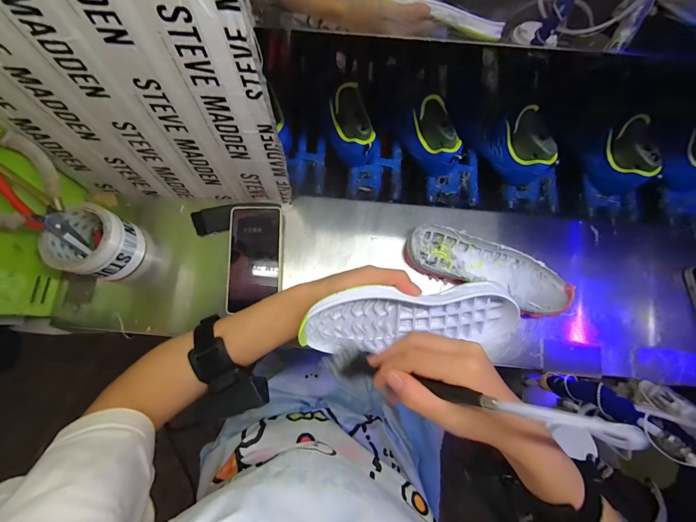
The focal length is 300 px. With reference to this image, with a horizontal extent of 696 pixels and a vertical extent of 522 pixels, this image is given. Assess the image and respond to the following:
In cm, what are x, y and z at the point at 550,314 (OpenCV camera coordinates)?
(29.0, 7.7, 43.4)

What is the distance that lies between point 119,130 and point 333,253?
0.311 metres

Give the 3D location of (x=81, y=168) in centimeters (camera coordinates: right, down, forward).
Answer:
(-38.2, -13.3, 43.3)

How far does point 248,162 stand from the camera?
0.405 m

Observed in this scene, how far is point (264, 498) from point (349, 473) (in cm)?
9.2

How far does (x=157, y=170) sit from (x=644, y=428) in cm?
63.6

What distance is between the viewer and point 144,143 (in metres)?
0.383

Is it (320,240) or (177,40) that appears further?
(320,240)

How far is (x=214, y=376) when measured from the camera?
312mm

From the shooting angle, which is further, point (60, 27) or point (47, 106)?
point (47, 106)

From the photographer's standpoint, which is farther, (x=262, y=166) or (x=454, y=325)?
(x=262, y=166)

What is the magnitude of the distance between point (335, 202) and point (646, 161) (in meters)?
0.478

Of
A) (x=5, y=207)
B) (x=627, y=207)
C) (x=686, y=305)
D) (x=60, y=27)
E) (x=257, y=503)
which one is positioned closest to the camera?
(x=257, y=503)

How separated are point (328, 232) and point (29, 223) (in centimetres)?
38.4

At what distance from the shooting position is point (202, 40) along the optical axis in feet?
0.837

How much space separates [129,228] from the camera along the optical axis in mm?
454

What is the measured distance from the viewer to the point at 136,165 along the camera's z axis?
1.412ft

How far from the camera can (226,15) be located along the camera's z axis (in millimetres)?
236

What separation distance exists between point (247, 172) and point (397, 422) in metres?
0.466

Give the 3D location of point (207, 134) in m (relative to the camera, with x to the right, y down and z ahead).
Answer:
(-0.165, -0.148, 0.355)

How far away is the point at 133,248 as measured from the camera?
0.451 m

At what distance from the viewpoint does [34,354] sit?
492mm

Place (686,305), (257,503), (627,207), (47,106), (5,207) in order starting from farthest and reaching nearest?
(627,207) → (686,305) → (5,207) → (47,106) → (257,503)
